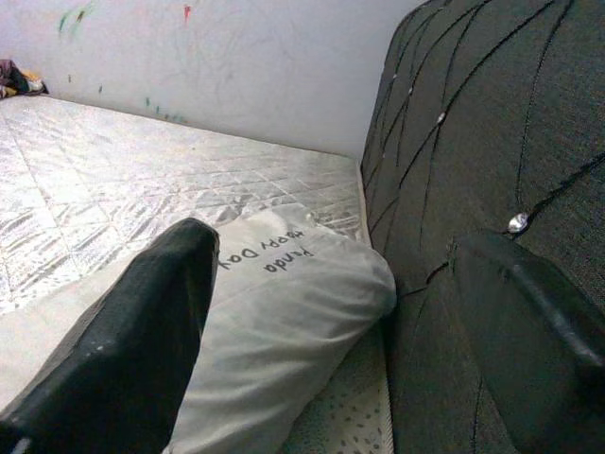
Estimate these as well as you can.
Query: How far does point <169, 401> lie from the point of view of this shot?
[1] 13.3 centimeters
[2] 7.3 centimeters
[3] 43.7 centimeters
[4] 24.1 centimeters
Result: 2
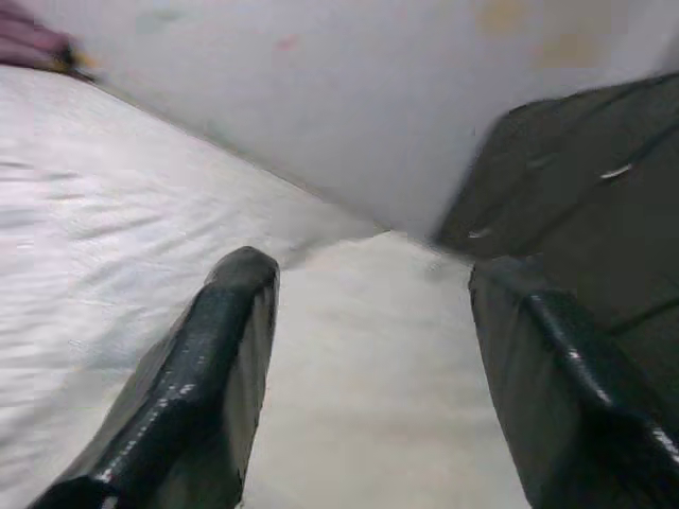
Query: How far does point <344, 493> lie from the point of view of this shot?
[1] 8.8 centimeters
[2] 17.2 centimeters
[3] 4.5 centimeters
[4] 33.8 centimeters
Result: 2
